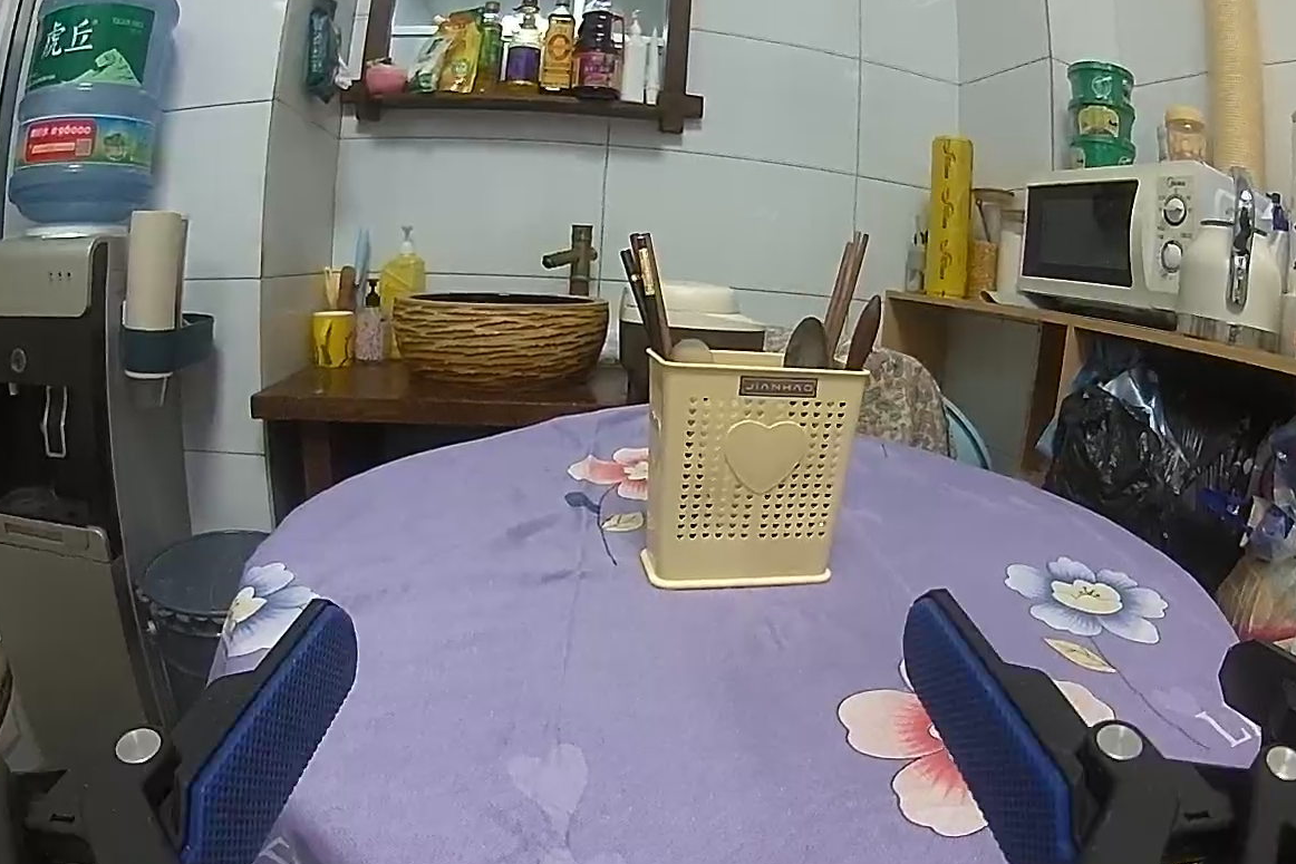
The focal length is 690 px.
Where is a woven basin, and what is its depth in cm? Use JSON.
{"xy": [489, 339], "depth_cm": 103.7}
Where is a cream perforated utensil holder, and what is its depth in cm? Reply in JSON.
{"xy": [748, 459], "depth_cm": 43.7}
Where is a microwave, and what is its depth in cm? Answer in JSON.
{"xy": [1108, 233], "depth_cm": 94.0}
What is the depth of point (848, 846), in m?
0.225
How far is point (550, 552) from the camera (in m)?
0.492
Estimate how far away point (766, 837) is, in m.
0.233
